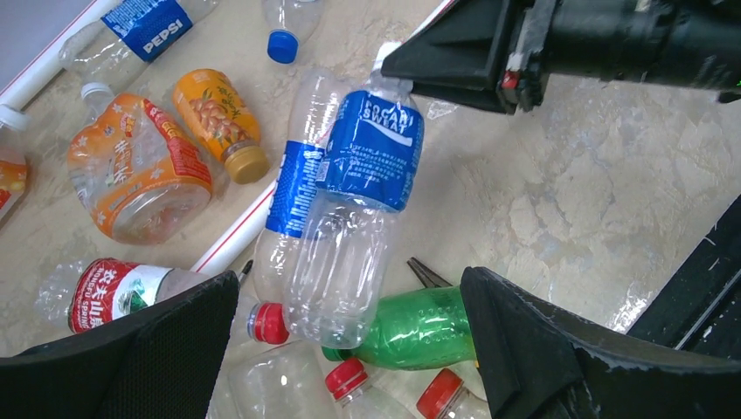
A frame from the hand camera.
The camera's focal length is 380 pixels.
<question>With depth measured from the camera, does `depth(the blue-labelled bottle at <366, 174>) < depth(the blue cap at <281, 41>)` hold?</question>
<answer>yes</answer>
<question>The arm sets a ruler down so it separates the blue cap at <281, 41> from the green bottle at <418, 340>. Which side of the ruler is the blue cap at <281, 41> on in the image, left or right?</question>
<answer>left</answer>
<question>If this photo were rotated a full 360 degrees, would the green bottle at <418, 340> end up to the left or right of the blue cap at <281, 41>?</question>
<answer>right</answer>
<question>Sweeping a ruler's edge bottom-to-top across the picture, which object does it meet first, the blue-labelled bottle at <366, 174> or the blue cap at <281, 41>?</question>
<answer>the blue-labelled bottle</answer>
